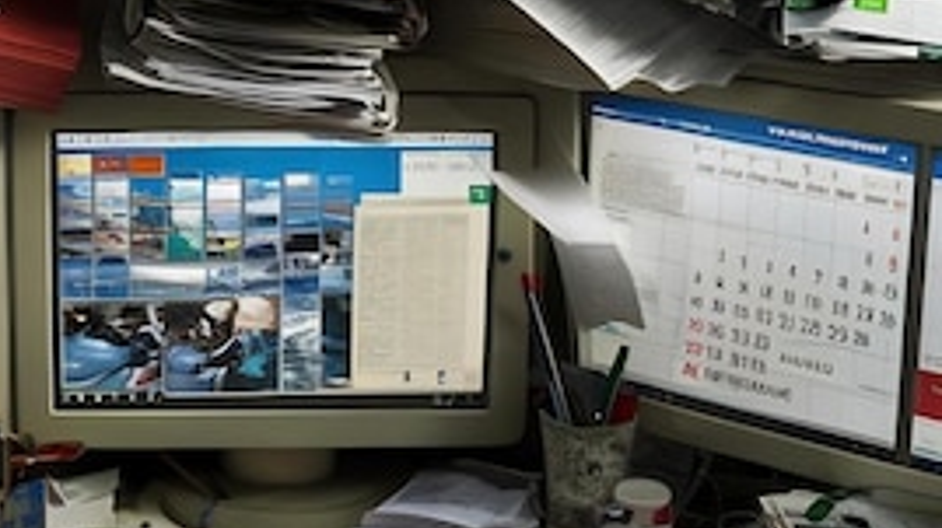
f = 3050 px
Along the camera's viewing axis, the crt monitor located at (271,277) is 2.30 m out.
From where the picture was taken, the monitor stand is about 2.33 m away.
